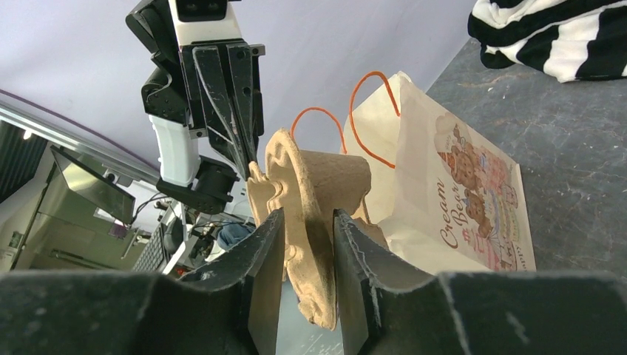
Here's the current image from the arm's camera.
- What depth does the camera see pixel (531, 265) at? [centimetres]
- 42.9 centimetres
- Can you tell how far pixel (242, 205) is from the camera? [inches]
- 24.6 inches
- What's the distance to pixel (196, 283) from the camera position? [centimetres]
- 6.8 centimetres
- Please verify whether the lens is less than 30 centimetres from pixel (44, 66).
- Nope
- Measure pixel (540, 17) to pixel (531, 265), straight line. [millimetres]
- 449 millimetres
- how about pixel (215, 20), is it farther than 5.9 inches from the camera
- Yep
